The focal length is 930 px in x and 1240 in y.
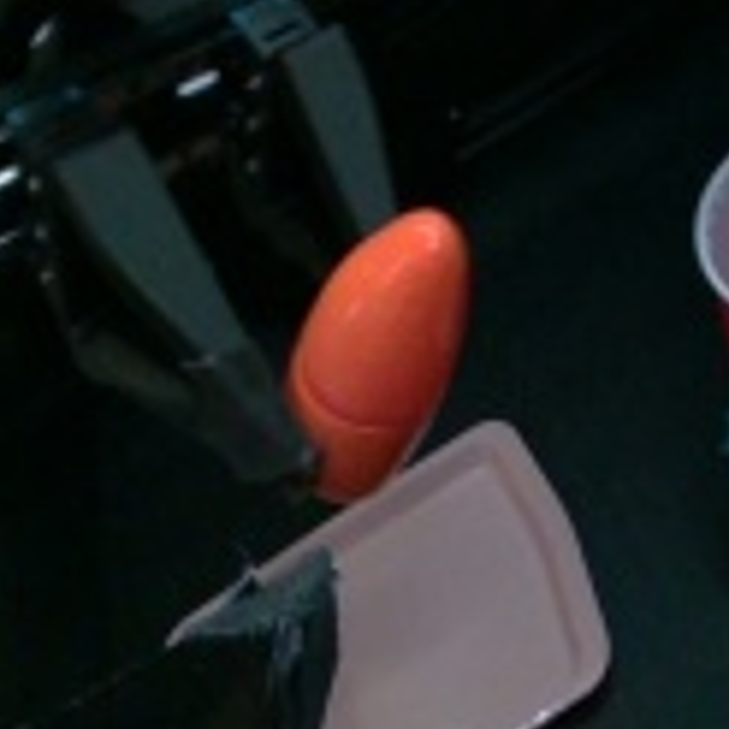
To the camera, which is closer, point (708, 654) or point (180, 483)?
point (708, 654)

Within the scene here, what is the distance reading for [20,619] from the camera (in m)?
0.593

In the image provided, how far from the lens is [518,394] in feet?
1.720

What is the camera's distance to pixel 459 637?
17.41 inches

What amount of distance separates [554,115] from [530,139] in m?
0.023

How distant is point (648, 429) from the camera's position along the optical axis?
1.537 ft

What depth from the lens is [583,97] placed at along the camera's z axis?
2.196ft

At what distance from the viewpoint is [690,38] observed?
0.657m

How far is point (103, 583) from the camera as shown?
584mm

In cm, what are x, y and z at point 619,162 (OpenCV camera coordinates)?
(16.8, -10.0, 60.9)

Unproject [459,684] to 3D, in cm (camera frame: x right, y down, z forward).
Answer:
(4.4, 11.2, 42.6)

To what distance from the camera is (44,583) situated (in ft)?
1.993

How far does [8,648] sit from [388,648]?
10.12 inches

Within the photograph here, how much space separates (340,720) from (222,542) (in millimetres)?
146

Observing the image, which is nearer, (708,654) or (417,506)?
(708,654)

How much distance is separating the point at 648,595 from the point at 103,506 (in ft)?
1.209

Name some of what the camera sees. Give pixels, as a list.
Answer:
- carrot (382, 340)
